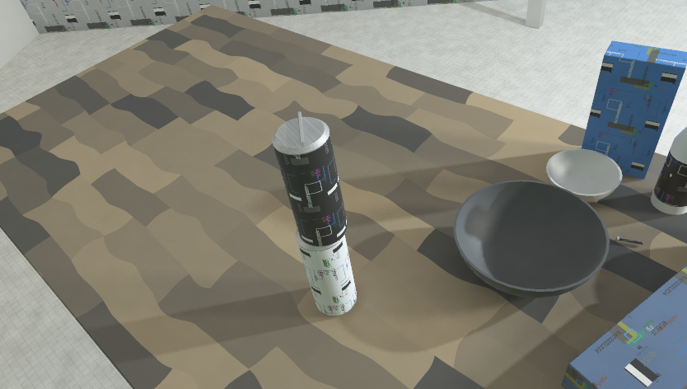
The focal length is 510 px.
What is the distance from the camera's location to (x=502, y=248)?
26.17 inches

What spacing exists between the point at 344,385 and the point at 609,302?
320 millimetres

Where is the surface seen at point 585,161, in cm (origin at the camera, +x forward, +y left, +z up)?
(73.6, -34.7, 4.8)

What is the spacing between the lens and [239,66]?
111.1 cm

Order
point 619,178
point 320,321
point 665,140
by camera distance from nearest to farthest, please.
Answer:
point 320,321 < point 619,178 < point 665,140

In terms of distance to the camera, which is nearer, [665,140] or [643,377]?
[643,377]

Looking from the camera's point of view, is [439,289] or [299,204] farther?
[439,289]

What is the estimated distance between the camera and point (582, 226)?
633 millimetres

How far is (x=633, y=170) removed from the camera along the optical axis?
721 mm

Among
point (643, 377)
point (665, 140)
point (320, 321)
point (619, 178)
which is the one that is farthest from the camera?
point (665, 140)

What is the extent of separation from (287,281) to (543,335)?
0.319 m

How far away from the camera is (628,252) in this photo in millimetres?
639

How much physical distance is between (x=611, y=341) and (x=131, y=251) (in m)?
0.634

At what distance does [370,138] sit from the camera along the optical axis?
0.870 m

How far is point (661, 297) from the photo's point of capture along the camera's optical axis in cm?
53.7

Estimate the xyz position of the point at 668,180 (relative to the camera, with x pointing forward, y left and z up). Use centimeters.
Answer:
(64.6, -41.0, 1.8)

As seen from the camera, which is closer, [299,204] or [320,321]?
[299,204]

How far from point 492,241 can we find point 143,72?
86.9cm

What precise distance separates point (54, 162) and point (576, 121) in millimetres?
1953

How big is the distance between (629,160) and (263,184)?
541mm

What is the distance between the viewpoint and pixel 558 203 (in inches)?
25.91

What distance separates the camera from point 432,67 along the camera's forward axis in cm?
260.1

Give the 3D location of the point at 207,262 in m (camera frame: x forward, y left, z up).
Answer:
(0.721, 0.191, -0.096)
